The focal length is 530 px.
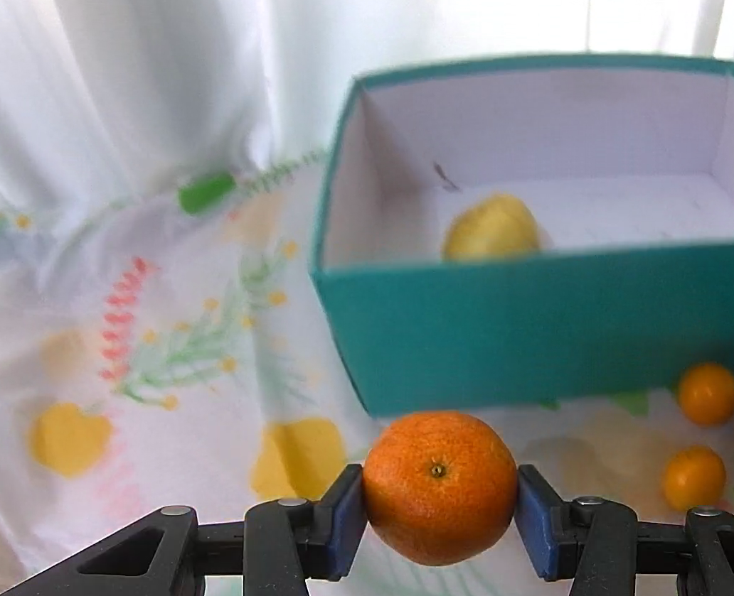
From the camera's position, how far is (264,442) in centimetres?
28.6

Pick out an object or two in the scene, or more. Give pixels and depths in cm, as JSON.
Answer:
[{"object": "teal cardboard box", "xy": [586, 335], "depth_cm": 22.4}, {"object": "flowered tablecloth", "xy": [81, 342], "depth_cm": 38.2}]

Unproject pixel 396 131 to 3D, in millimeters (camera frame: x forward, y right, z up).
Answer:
(383, 20, 124)

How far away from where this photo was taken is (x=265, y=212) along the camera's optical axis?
0.45 metres

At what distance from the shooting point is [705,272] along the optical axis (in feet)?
0.62

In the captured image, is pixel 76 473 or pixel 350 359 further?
pixel 76 473

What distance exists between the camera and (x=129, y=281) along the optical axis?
1.372 ft

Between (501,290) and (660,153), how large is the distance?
0.26 meters

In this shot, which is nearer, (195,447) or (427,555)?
(427,555)

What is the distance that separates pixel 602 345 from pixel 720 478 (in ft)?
0.28

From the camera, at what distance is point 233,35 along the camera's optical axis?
40.5 cm

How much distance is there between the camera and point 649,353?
23.1 centimetres

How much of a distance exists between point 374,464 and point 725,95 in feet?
1.26

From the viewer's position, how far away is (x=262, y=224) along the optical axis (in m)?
0.43

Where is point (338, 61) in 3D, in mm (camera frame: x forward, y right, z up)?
(439, -30, 210)

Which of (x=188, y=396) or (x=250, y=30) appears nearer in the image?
(x=188, y=396)

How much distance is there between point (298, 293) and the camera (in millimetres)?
367

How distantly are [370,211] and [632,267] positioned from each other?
0.21m
